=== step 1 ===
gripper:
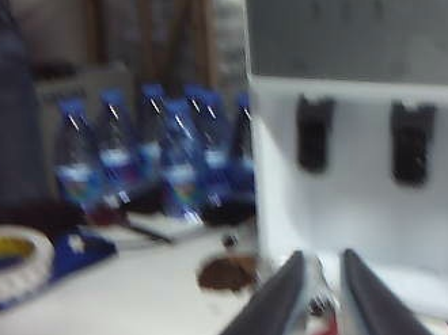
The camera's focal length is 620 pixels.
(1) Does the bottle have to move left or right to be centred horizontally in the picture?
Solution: right
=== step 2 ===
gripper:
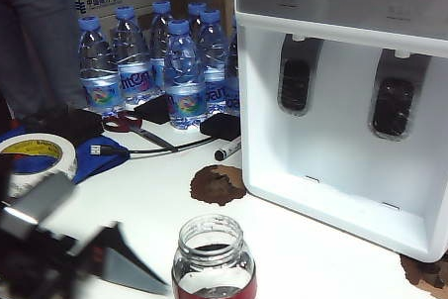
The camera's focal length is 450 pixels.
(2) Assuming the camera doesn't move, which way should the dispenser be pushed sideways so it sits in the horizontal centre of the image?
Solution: left
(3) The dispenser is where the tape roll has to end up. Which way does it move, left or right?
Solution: right
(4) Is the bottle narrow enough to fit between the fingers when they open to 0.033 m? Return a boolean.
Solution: false
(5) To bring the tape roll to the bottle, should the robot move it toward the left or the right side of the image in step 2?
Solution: right
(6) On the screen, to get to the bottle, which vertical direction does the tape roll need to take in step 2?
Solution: up
